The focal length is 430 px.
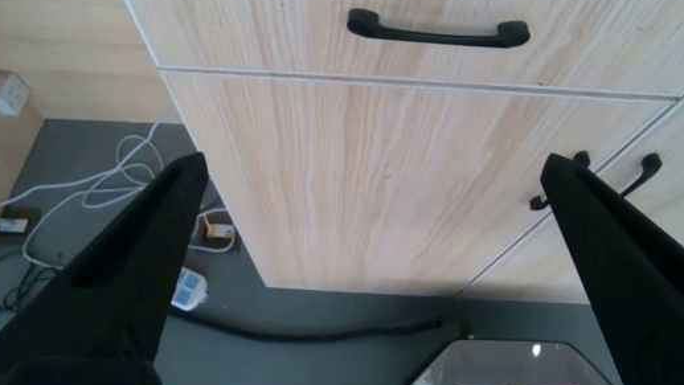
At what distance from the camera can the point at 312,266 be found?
0.762 metres

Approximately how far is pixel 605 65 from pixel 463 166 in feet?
0.538

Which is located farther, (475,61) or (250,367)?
(250,367)

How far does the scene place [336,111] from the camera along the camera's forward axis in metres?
0.369

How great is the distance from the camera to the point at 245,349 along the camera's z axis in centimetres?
87.9

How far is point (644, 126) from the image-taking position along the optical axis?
370 millimetres

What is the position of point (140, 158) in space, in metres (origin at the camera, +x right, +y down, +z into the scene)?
(-0.479, -0.082, 1.024)

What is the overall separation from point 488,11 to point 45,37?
898 millimetres

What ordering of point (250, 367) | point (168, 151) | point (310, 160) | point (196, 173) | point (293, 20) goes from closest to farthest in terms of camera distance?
1. point (196, 173)
2. point (293, 20)
3. point (310, 160)
4. point (250, 367)
5. point (168, 151)

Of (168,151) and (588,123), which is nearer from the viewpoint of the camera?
(588,123)

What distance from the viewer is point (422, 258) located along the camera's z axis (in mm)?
703

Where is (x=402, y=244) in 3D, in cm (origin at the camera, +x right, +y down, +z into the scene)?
(9.1, 7.8, 65.1)

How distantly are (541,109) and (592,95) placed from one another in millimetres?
38

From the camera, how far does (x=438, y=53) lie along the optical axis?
0.305 metres

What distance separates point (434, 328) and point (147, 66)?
811 mm

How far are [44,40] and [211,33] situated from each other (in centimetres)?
76.2

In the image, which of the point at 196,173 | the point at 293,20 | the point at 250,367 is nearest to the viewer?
the point at 196,173

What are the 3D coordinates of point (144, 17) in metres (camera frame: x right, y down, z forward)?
(-0.132, -0.116, 0.285)

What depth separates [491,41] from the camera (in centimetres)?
27.9

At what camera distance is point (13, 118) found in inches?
38.20

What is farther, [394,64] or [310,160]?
[310,160]

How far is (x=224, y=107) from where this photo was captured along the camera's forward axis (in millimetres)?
370

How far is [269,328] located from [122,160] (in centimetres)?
52.7
